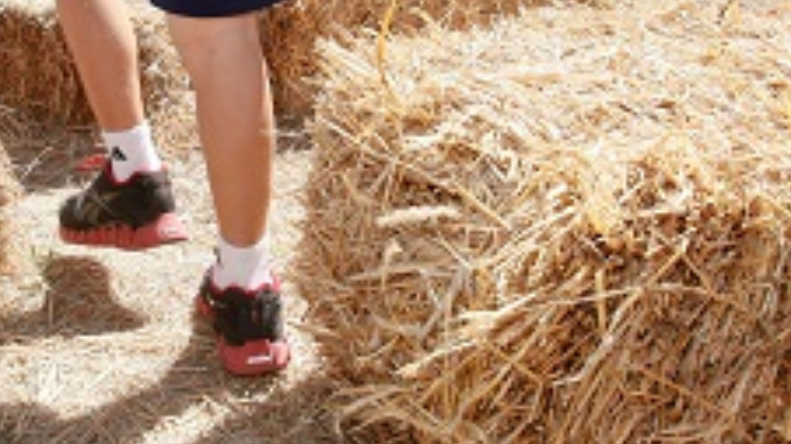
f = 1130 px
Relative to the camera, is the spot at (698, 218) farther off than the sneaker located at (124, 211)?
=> No.
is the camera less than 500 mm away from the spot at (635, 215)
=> No.
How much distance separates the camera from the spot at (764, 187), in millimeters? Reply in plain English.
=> 1123 mm from the camera.
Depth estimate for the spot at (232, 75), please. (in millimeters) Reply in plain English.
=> The camera is 1457 mm from the spot at (232, 75).
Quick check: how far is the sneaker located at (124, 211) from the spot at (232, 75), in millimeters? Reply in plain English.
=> I'd say 368 mm.
